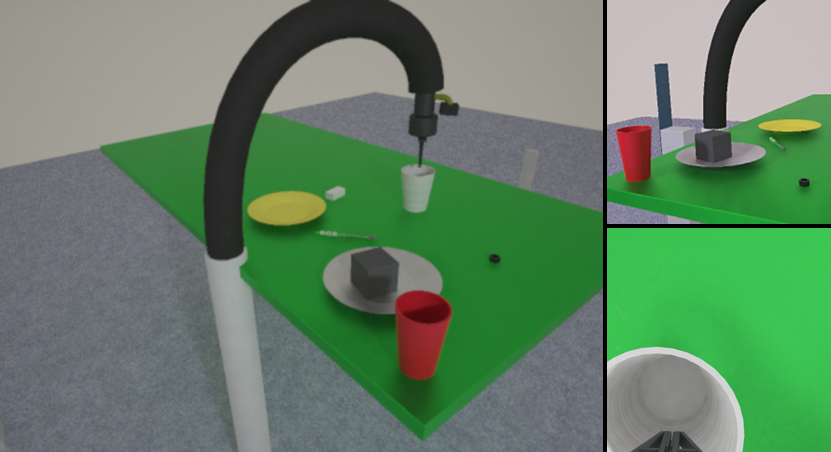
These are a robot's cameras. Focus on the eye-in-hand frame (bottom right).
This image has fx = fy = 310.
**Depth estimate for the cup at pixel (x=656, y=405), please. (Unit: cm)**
23.8 centimetres

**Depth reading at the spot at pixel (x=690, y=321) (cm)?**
24.0 centimetres

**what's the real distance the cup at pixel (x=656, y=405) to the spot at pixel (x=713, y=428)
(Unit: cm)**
6.6 centimetres

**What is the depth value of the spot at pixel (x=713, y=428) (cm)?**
19.1 centimetres

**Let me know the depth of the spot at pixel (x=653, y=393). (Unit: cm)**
23.8 centimetres

